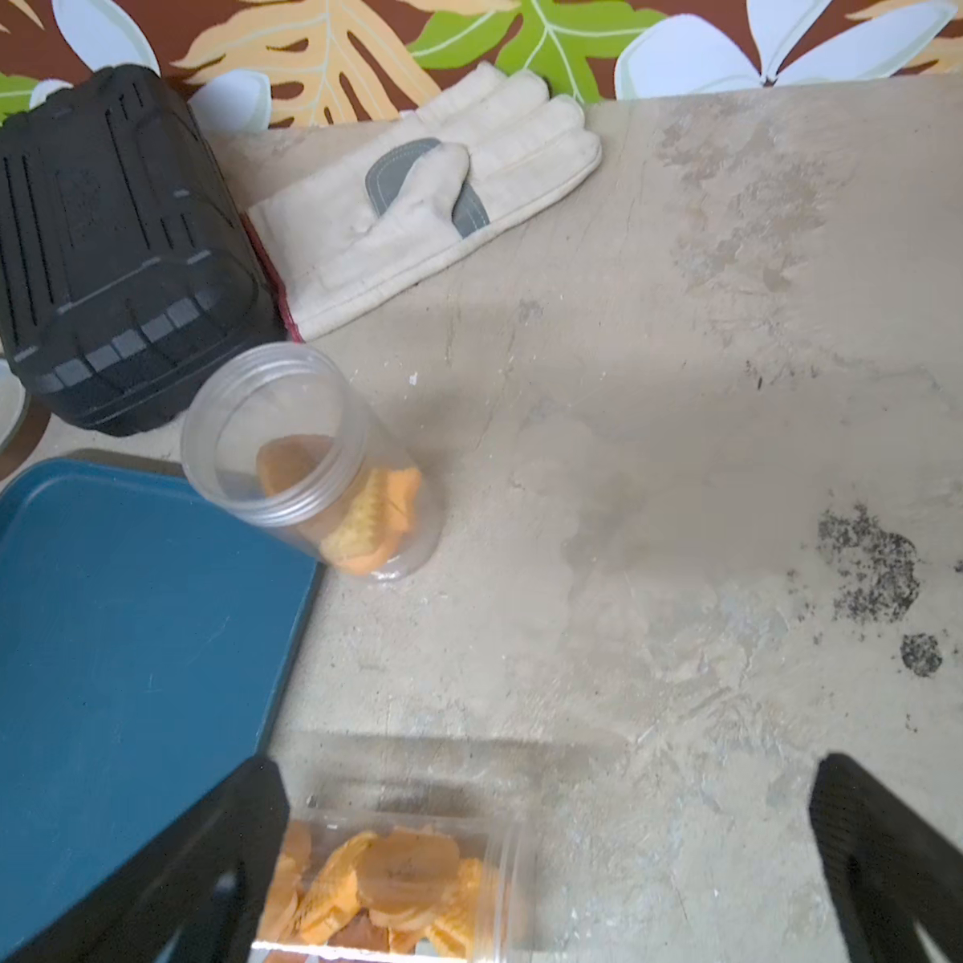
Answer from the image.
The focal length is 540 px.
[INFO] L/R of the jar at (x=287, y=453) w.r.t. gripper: left
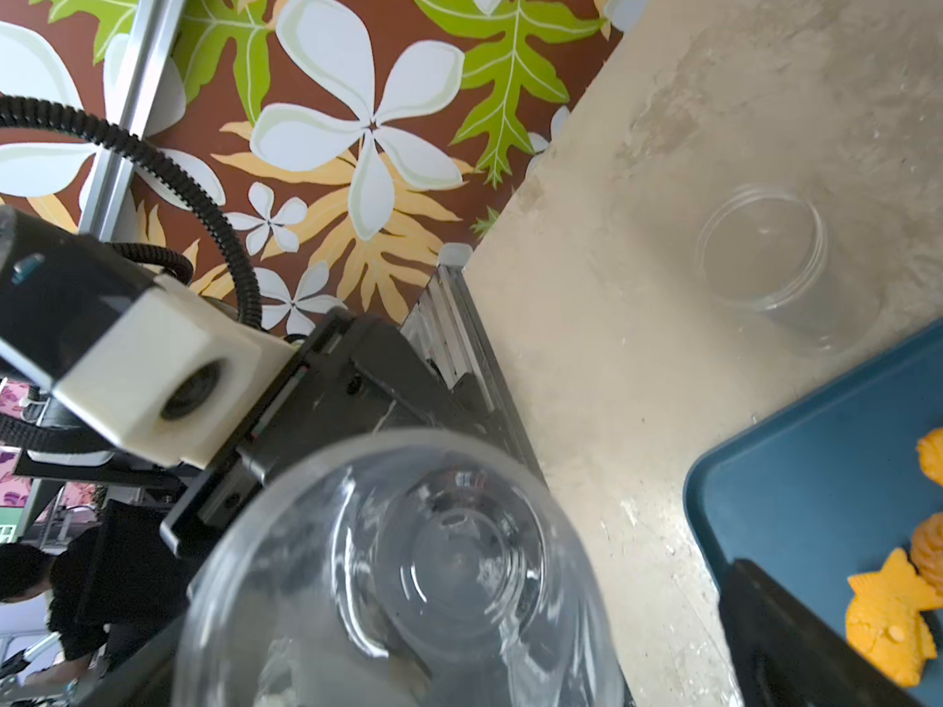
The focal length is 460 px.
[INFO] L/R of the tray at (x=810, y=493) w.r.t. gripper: right
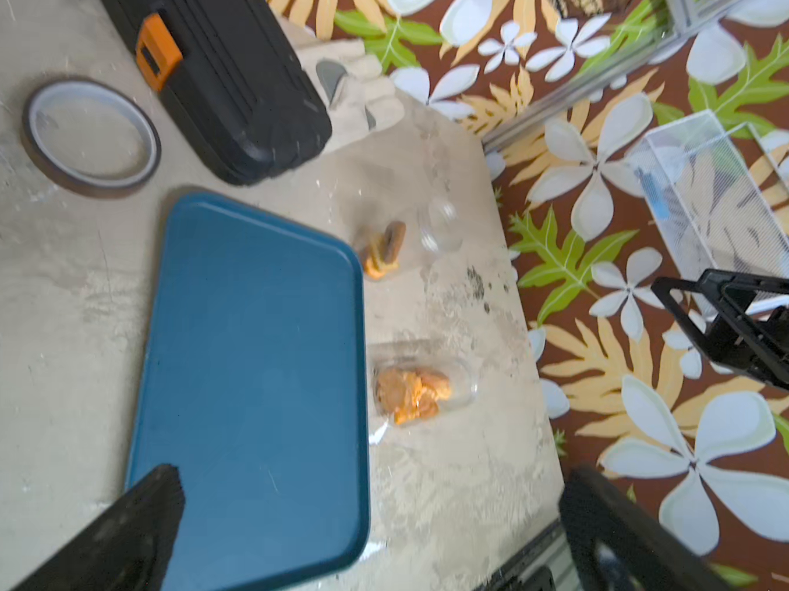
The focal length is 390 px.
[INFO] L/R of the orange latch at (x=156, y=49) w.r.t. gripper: left
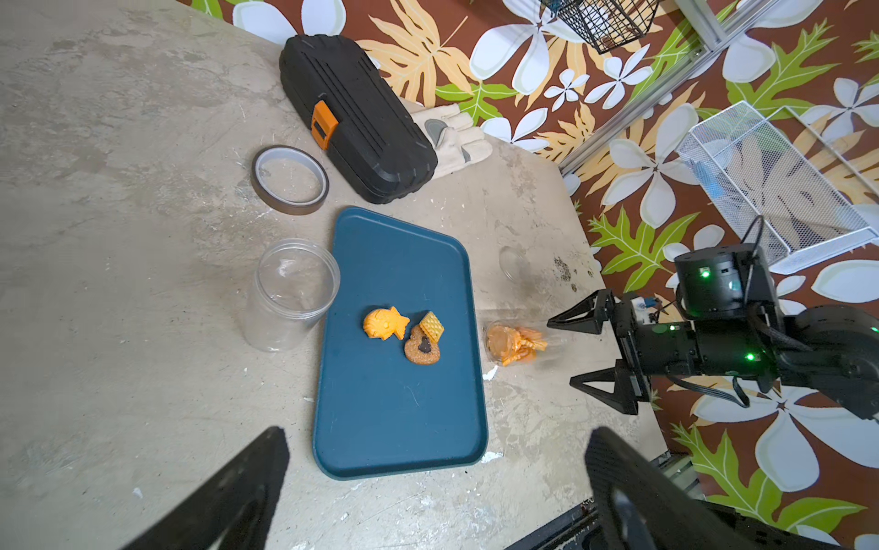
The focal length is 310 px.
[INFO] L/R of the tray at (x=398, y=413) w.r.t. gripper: left
